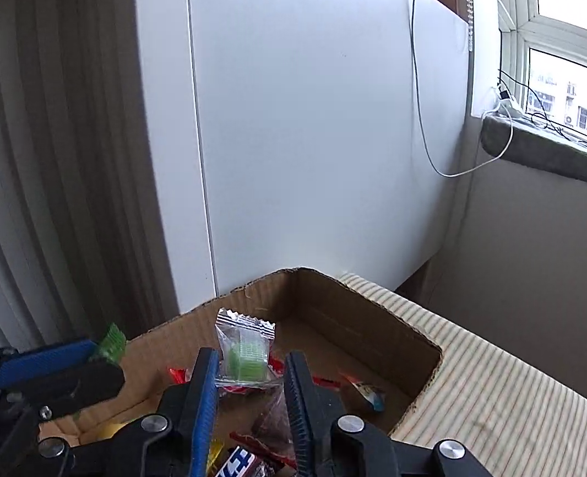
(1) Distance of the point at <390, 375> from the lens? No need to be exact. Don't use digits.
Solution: twenty-seven centimetres
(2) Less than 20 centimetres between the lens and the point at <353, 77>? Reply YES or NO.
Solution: NO
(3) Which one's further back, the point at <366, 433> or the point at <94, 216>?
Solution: the point at <94, 216>
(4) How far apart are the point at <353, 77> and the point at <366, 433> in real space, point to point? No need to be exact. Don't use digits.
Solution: thirty-three centimetres
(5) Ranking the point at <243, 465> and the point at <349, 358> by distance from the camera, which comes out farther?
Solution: the point at <349, 358>
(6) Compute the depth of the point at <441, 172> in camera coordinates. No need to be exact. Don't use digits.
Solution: sixty centimetres
